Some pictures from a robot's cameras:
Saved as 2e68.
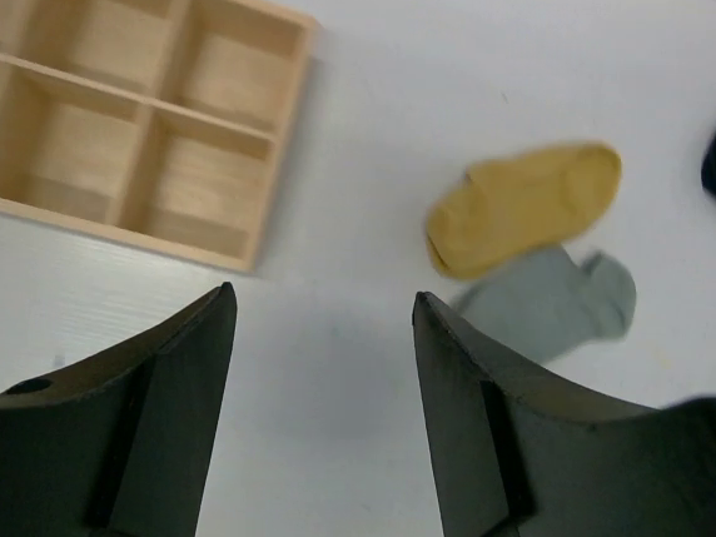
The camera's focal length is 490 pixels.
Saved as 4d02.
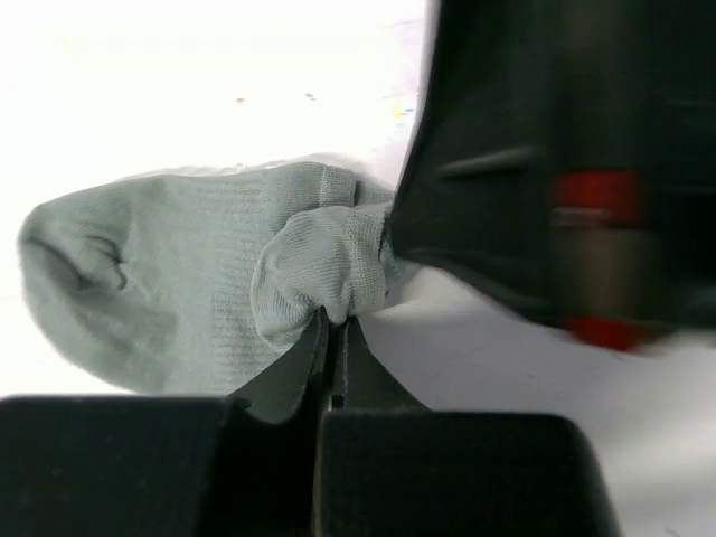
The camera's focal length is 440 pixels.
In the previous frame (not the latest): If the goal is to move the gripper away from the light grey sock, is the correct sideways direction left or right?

Left

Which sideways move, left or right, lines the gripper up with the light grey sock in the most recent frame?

Left

